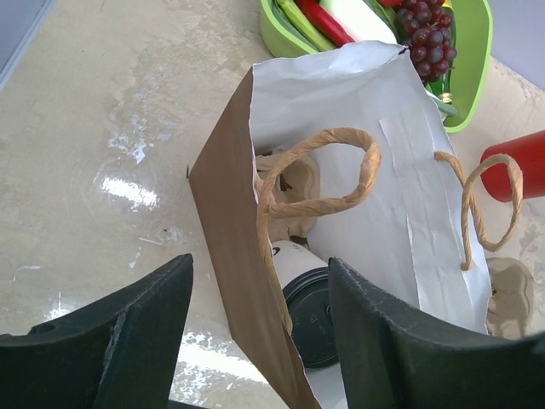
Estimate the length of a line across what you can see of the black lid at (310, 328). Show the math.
True size ≈ 7.9 cm
Opposite edges: (304, 273), (315, 367)
Size in pixels = sqrt((315 - 304)^2 + (367 - 273)^2) = 95 px
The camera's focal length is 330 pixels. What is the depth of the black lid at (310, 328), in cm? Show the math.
Depth = focal length * true size / size in pixels = 330 * 7.9 / 95 = 27.4 cm
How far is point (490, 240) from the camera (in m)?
0.572
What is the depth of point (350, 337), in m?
0.104
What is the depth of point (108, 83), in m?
0.396
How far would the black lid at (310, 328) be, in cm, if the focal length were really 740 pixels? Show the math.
Depth = focal length * true size / size in pixels = 740 * 7.9 / 95 = 61.5 cm
